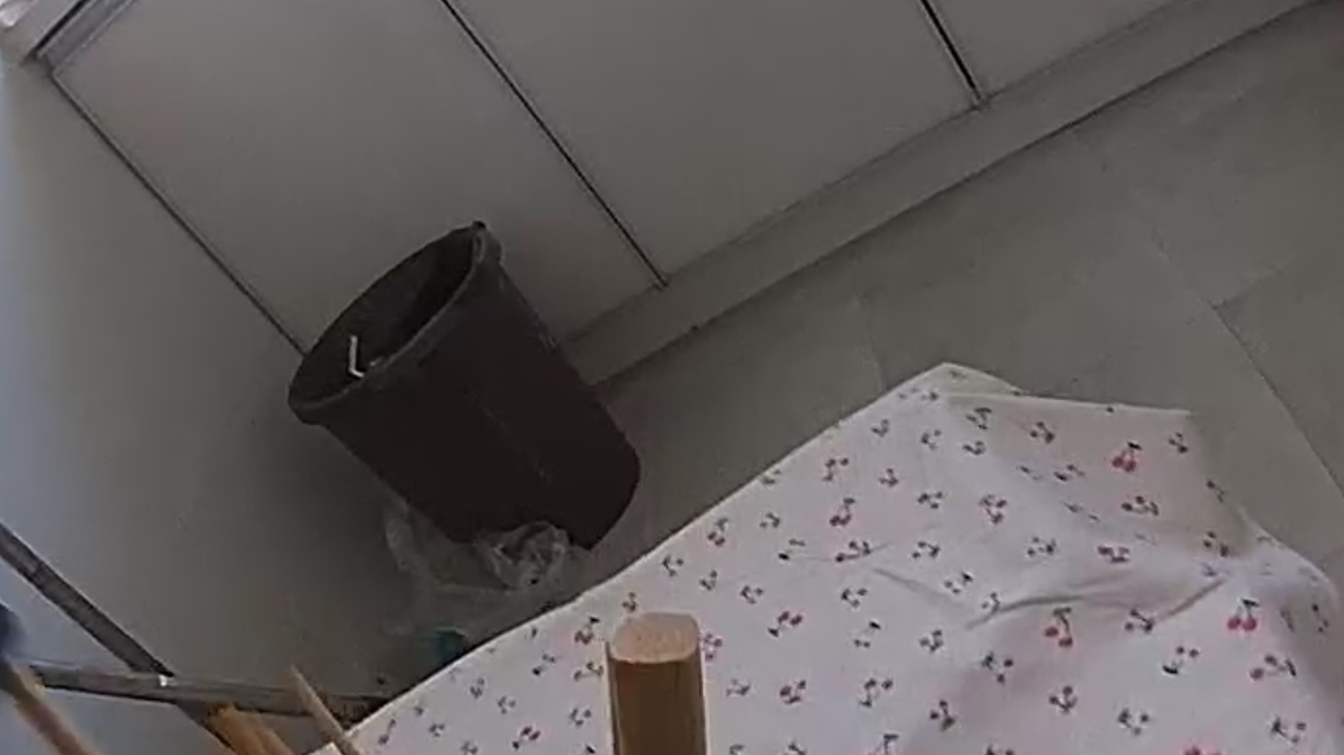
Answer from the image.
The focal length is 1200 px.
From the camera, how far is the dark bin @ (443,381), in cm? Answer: 104.8
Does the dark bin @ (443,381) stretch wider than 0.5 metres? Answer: No.
